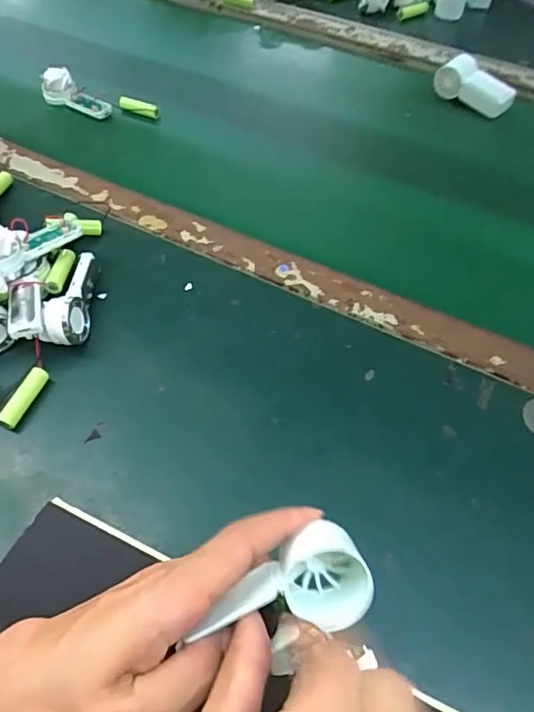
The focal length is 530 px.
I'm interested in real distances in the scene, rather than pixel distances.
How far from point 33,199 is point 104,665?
20.64 inches

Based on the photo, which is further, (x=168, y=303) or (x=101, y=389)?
(x=168, y=303)

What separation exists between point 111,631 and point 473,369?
0.345m

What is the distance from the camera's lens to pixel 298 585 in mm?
273

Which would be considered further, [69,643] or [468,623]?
[468,623]

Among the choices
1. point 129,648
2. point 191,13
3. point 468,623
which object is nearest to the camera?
point 129,648

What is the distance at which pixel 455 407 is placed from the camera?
427 mm

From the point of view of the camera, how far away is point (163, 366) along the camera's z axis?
446 mm

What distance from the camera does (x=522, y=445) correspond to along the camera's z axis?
410 millimetres

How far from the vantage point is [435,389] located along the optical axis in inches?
17.14

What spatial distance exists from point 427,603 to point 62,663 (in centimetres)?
23.9

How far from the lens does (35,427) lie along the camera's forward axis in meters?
0.419

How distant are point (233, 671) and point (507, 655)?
0.208 meters

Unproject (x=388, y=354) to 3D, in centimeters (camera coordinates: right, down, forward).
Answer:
(10.4, -0.2, 45.5)

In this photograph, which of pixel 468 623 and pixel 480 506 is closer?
pixel 468 623

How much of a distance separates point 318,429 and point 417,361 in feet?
0.345

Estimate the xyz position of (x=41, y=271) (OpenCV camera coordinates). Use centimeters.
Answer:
(-19.7, -7.4, 46.8)

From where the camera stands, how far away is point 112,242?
0.535 meters

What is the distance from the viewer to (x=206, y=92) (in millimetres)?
758

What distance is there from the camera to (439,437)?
41.5 centimetres

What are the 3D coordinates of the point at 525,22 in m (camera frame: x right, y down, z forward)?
(0.380, -0.490, 0.784)

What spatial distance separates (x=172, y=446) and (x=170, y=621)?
204mm

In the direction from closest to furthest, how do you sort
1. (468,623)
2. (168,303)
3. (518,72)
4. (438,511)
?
(468,623) < (438,511) < (168,303) < (518,72)
